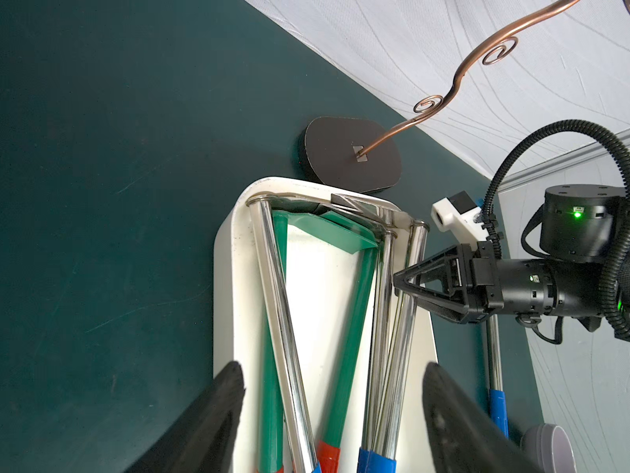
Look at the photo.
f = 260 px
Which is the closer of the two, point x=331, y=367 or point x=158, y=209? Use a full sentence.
In this photo, of point x=331, y=367 and point x=158, y=209, the one closer to the camera is point x=158, y=209.
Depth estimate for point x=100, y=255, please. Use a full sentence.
The camera's distance to point x=100, y=255 comes out to 23.3 centimetres.
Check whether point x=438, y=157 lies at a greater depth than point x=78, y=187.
yes
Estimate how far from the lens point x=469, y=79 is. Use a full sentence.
Seen from the camera, point x=469, y=79 lies at a depth of 50.0 centimetres.
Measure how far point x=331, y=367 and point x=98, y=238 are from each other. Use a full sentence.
The direct distance between point x=331, y=367 and point x=98, y=238 works out to 26.3 centimetres.
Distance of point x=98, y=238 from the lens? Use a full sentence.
The distance from the camera to point x=98, y=238 is 23.5 centimetres.
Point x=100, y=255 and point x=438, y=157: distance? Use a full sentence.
Between point x=100, y=255 and point x=438, y=157, the distance is 63.8 centimetres.
